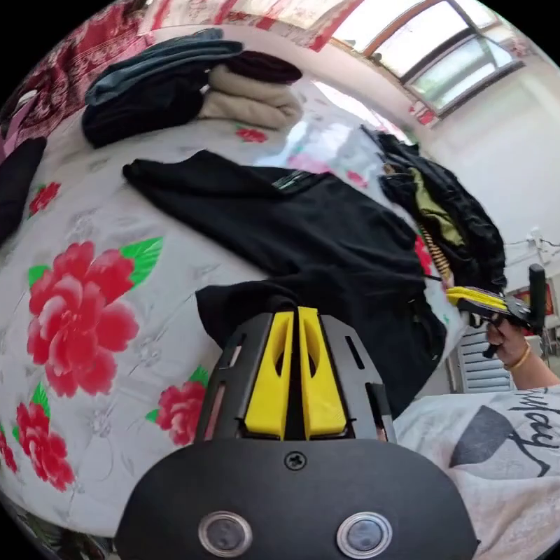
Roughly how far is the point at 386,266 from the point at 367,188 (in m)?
0.26

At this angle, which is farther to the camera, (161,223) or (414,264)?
(414,264)

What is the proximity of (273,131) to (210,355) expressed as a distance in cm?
49.6

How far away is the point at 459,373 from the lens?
57.11 inches

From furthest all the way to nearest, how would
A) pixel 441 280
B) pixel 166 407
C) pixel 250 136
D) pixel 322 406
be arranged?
pixel 441 280, pixel 250 136, pixel 166 407, pixel 322 406

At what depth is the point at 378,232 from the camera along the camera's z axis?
1.255 feet

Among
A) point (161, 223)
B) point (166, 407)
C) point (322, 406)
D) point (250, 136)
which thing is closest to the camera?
point (322, 406)

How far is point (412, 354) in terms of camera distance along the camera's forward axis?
29.0 cm

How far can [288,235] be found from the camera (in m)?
0.29

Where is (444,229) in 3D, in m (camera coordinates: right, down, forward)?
(0.517, -0.183, 0.482)

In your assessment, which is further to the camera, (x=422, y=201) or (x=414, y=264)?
(x=422, y=201)

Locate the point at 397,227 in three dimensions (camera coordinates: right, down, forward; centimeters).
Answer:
(26.8, -13.0, 40.2)

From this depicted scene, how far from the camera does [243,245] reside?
0.831ft

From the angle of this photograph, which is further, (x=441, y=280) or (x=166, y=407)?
(x=441, y=280)

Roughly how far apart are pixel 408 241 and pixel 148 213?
495 millimetres

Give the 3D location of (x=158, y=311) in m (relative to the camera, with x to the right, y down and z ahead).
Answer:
(-0.133, 0.030, 0.191)

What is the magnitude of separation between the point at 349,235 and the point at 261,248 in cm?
17.6

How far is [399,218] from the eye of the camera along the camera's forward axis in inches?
16.19

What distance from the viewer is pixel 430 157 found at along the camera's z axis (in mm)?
1386

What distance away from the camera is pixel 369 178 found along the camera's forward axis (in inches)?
19.73

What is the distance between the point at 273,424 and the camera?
5.5 cm

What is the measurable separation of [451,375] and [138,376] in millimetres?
2682

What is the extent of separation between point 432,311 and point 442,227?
34.2cm
